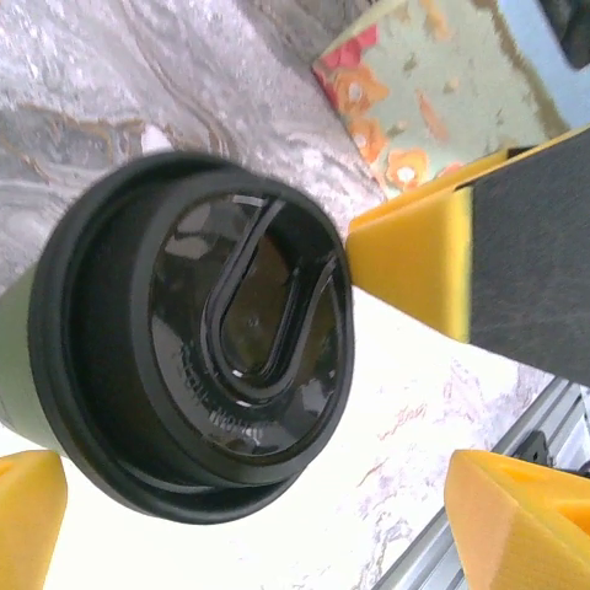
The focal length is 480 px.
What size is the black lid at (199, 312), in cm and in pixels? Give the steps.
Actual size ≈ 8.4 cm
Edges: (183, 520), (212, 157)
Apparent size = sqrt((212 - 183)^2 + (520 - 157)^2) = 364 px
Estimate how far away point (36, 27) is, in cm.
21.6
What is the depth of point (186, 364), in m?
0.095
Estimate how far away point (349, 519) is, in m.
0.304
